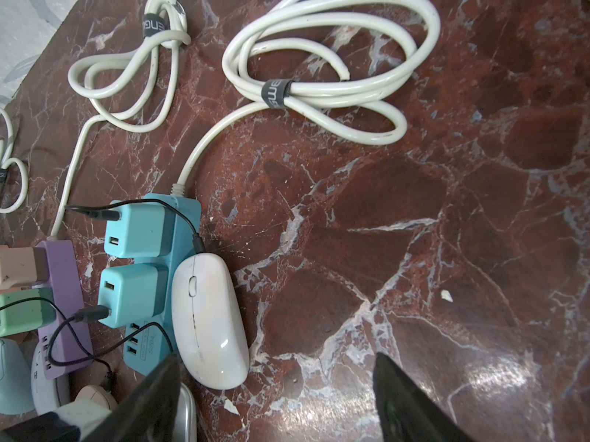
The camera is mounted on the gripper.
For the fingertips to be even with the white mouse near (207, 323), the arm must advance 0.08 m.
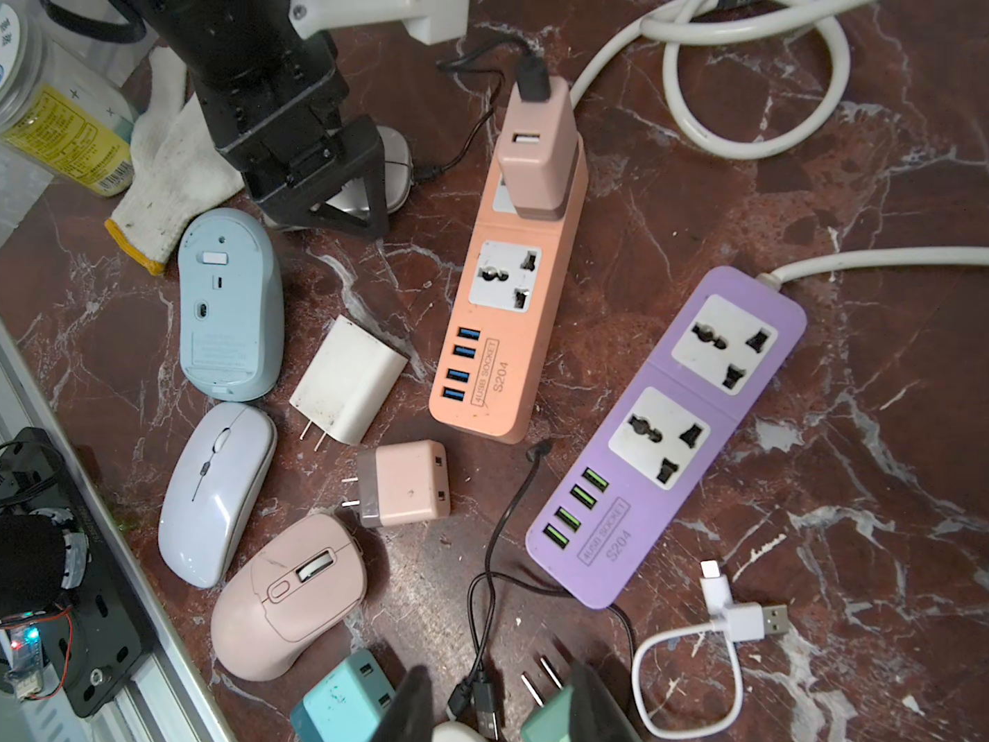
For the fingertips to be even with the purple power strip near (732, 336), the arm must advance 0.15 m.
